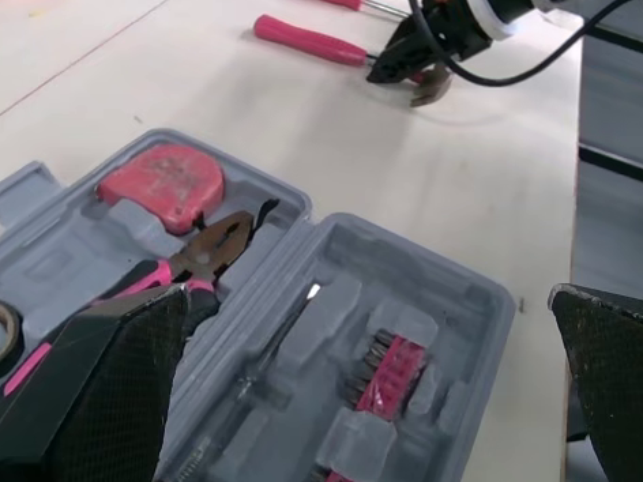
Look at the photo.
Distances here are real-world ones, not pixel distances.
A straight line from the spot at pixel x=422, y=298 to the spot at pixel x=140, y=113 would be twenty-four centimetres long.
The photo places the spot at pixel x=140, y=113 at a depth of thirty-eight centimetres.
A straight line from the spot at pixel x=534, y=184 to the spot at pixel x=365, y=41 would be twenty-one centimetres long.
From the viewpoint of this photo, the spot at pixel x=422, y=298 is twenty-nine centimetres away.
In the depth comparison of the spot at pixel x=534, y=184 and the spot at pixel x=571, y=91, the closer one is the spot at pixel x=534, y=184.
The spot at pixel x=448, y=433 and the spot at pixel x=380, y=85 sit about thirty-one centimetres from each other.
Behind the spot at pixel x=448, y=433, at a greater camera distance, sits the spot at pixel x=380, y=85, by twenty-two centimetres.
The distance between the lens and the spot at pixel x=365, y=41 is fifty-one centimetres.
